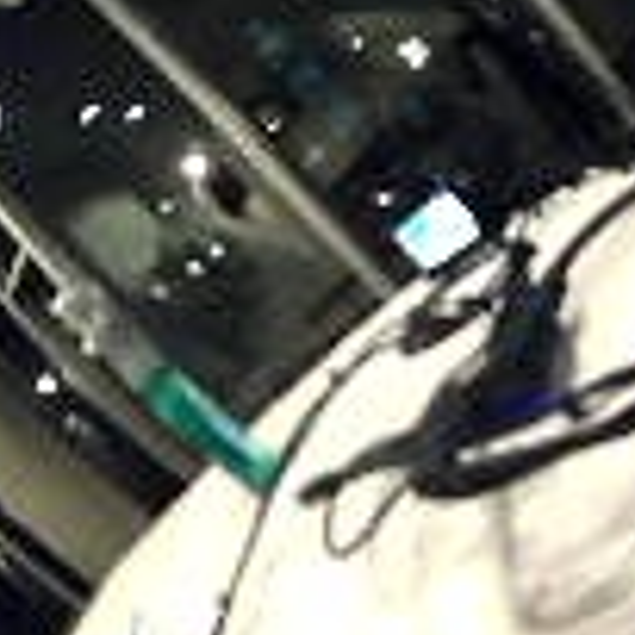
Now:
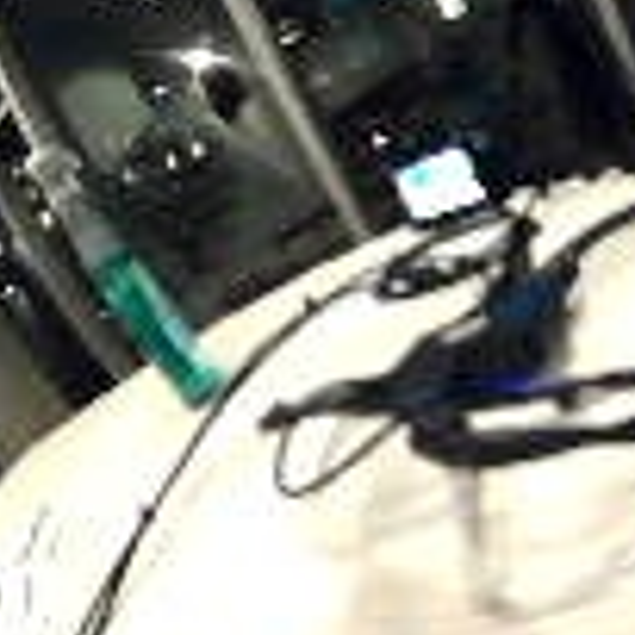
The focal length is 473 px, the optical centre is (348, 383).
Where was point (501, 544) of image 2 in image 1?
[534, 560]
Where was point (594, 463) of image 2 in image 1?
[605, 462]
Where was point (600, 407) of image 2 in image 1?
[605, 409]
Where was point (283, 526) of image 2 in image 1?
[348, 587]
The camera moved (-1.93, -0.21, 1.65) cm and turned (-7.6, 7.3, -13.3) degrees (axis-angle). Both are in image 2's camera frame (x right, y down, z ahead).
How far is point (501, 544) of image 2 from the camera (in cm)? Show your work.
In image 1: (534, 560)
Lens distortion: too large to triangulate
Depth ≈ 14.8 cm
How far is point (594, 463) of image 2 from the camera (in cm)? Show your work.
In image 1: (605, 462)
Lens distortion: too large to triangulate
Depth ≈ 15.4 cm
